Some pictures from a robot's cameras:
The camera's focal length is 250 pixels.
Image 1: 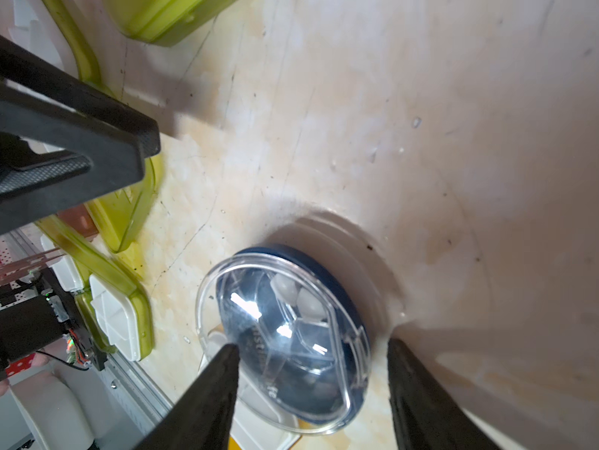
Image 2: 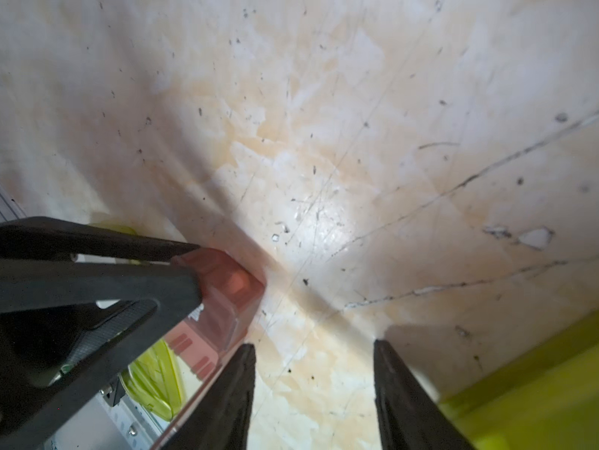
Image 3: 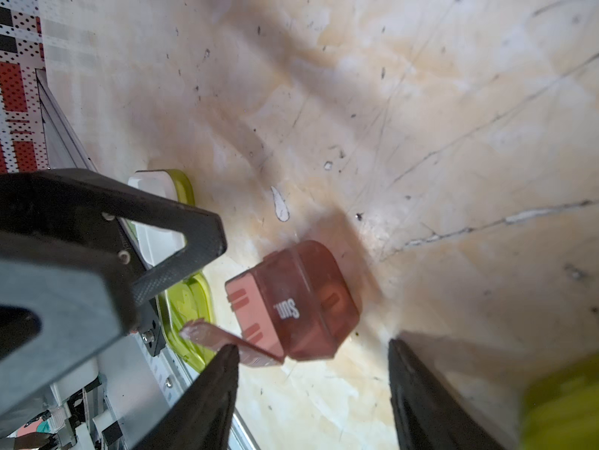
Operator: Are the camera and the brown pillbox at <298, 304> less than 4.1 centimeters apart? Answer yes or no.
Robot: No.
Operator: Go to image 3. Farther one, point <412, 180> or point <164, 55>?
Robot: point <164, 55>
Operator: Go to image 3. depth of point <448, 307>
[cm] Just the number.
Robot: 8.1
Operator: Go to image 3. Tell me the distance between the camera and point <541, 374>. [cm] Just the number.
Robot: 6.9
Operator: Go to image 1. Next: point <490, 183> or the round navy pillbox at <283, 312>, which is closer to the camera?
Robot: point <490, 183>
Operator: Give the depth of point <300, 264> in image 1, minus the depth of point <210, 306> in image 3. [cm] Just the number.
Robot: -8.9
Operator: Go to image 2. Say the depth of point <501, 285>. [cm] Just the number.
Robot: 7.4
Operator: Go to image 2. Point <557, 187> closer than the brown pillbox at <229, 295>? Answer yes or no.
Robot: Yes.
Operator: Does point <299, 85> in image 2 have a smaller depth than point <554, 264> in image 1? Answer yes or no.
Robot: No.
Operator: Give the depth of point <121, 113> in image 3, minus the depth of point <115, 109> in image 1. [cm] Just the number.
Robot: 9.9
